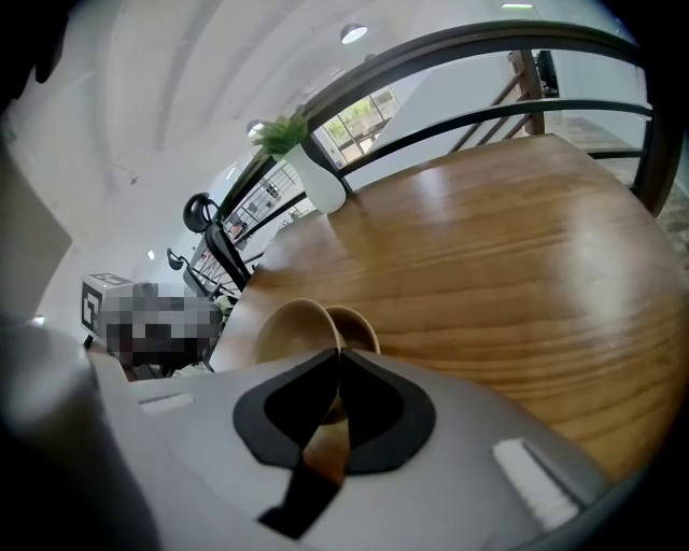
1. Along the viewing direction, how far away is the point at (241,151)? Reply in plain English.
The distance between the lens and the point at (241,151) is 156.3 inches.
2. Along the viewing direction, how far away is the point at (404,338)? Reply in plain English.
The distance between the lens and the point at (404,338) is 6.7 inches.
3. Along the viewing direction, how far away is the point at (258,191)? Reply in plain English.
The distance between the lens and the point at (258,191) is 199.5 inches.
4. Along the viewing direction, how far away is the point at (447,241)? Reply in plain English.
The distance between the lens and the point at (447,241) is 8.0 inches.
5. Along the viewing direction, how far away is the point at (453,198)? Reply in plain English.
The distance between the lens and the point at (453,198) is 9.3 inches.
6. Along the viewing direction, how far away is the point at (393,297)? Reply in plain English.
The distance between the lens and the point at (393,297) is 8.2 inches.
